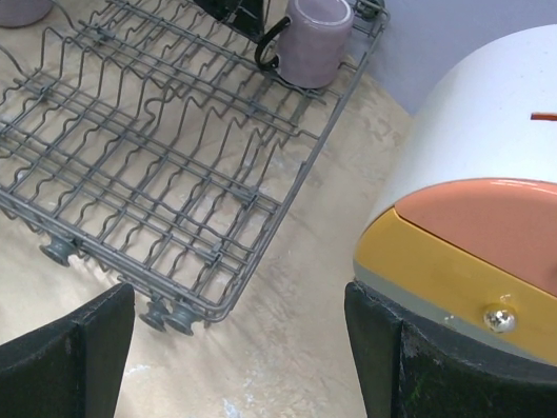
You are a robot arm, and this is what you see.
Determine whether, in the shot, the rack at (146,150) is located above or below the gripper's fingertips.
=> Above.
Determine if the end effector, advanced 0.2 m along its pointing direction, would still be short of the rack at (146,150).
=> Yes.
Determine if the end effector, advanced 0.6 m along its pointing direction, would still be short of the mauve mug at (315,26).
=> No.
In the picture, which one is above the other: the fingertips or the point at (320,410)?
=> The fingertips.
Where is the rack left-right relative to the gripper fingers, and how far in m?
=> 0.11 to the left
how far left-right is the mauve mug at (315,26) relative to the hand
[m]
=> 0.09 to the right
